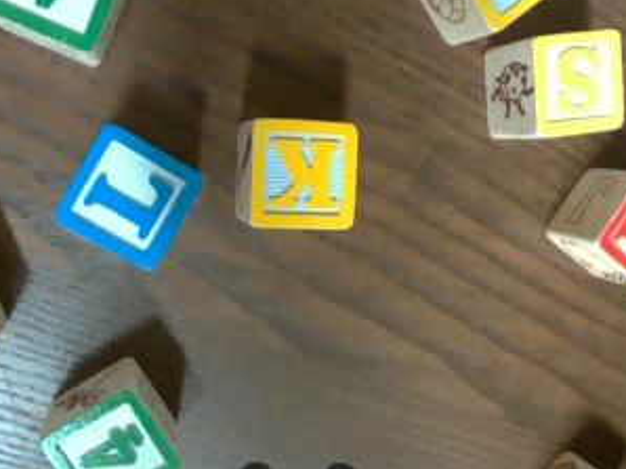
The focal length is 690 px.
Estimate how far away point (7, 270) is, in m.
0.206
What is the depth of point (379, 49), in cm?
22.0
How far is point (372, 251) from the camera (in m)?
0.231
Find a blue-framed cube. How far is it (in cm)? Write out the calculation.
Location: (133, 190)
Opposite edges: (81, 170), (179, 226)
Span in the image = √((179 - 81)² + (226 - 170)²) = 113 px
Physical span ≈ 2.9 cm
Depth = focal length × physical span / span in the image = 690 × 2.9 / 113 = 17.7 cm
